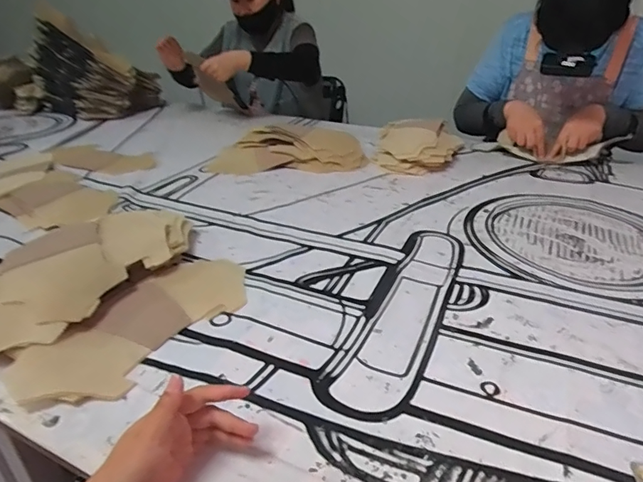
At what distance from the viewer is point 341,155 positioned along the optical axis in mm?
1149

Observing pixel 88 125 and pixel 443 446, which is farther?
pixel 88 125

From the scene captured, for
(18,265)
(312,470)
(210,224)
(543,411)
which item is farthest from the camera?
(210,224)

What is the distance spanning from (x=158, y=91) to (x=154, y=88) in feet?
0.08

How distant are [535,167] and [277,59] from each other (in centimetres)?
87.7

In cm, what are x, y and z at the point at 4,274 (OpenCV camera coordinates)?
(-43.0, 4.5, 62.3)

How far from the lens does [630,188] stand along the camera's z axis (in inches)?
40.51

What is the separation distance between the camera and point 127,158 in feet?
3.90

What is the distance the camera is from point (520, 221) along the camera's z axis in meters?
0.89

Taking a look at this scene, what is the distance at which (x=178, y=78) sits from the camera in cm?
167.8

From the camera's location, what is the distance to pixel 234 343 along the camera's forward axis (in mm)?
585

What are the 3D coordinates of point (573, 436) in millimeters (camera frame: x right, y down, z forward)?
(254, 197, 463)

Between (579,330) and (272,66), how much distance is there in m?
1.23

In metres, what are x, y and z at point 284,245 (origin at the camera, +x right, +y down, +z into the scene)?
(-0.064, 0.008, 0.806)

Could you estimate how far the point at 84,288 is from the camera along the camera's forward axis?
593 mm

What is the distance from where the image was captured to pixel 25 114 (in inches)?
70.42

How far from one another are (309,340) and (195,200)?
1.801 feet

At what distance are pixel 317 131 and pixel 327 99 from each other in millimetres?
1107

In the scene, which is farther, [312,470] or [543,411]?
[543,411]

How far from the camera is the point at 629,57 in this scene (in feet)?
3.96

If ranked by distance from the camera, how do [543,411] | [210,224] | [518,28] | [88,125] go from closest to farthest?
1. [543,411]
2. [210,224]
3. [518,28]
4. [88,125]

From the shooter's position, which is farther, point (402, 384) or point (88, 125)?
point (88, 125)

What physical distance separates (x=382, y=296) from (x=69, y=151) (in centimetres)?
99.4
